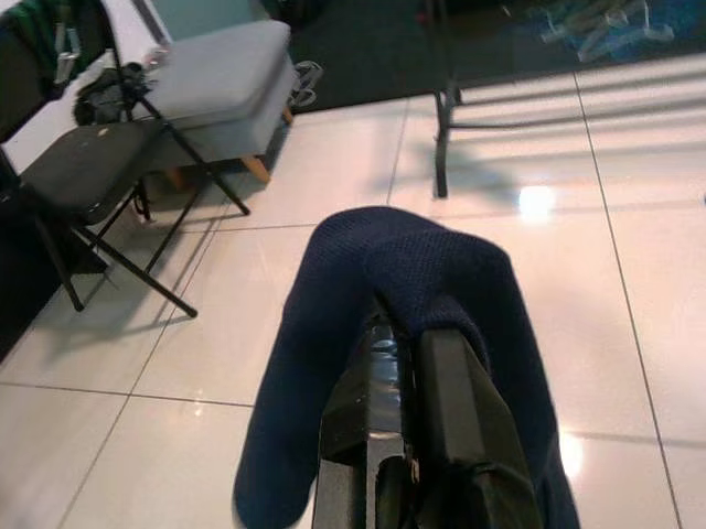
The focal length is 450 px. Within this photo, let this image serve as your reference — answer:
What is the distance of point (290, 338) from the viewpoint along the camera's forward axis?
12.0 cm

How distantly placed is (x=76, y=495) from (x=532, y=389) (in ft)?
3.650

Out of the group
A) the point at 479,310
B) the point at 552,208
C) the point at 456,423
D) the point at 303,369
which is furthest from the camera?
the point at 552,208

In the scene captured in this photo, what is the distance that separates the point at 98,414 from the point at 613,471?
1030 mm

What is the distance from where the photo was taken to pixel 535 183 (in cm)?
109.9

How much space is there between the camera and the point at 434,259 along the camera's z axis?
8.5cm

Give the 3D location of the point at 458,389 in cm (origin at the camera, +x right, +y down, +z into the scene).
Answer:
(1.5, 1.8, 6.8)

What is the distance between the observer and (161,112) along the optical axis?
1202 mm

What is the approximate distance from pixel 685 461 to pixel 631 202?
1.772 feet

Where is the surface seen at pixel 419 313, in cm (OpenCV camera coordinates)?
(1.1, 0.8, 8.1)

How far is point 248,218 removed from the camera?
1.307 meters

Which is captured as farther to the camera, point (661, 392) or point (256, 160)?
point (256, 160)

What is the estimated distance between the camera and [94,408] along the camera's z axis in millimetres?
1045

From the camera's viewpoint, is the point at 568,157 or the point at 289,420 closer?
the point at 289,420

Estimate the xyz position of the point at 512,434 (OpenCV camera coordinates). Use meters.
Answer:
(0.022, 0.024, 0.065)

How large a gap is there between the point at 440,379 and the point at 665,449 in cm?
80.9

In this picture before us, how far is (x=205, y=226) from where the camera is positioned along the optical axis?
1336 mm

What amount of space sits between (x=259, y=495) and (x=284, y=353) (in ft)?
0.151

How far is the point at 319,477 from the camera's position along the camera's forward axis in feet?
0.219

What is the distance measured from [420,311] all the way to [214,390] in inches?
38.21

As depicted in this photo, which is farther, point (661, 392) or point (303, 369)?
point (661, 392)

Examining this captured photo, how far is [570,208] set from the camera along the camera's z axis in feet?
3.350

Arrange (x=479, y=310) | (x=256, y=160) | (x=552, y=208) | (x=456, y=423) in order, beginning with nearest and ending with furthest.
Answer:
(x=456, y=423) → (x=479, y=310) → (x=552, y=208) → (x=256, y=160)
